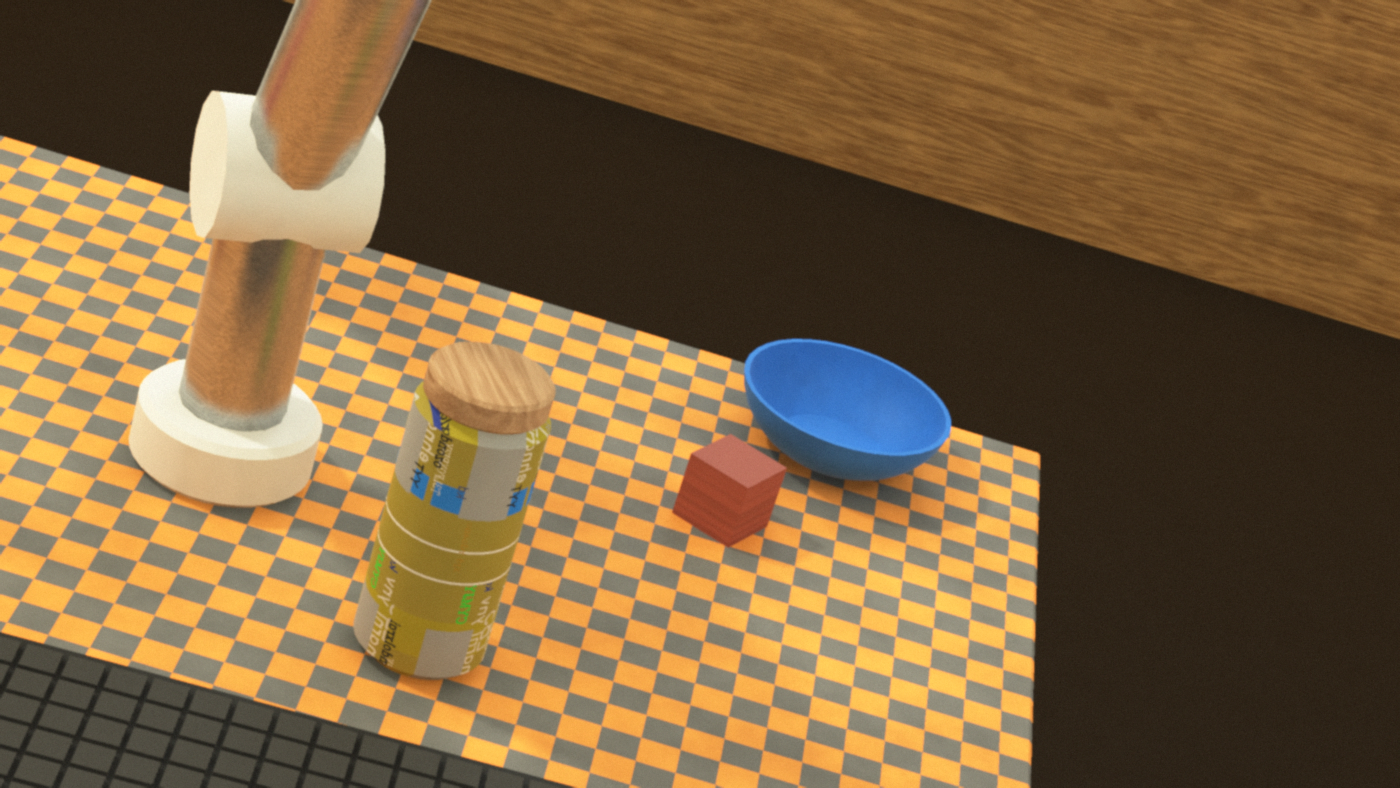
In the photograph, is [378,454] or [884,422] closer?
[378,454]

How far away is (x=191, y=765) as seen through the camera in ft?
4.14

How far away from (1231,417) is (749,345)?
68.8 cm

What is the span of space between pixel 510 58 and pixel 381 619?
3012mm

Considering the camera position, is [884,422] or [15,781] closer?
[15,781]

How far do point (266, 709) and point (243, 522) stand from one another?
175 millimetres

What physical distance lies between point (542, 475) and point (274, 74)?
31.2cm

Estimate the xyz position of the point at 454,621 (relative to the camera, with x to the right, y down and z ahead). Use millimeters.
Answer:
(-113, 105, 1371)

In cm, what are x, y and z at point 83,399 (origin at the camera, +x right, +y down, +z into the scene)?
(-31.5, 0.3, 152.2)

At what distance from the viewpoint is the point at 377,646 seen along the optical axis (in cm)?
138.3

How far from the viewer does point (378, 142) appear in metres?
1.42

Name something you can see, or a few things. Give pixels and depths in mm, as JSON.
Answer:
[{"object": "jar", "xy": [454, 510], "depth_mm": 1340}, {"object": "bowl", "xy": [843, 409], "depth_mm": 1723}]

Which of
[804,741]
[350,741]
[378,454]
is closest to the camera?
[350,741]

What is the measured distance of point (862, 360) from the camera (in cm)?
172.6

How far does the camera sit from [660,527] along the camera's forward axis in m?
1.57

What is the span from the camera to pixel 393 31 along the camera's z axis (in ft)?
4.31

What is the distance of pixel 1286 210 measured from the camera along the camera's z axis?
4.31m

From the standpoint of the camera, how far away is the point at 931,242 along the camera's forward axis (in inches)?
166.07
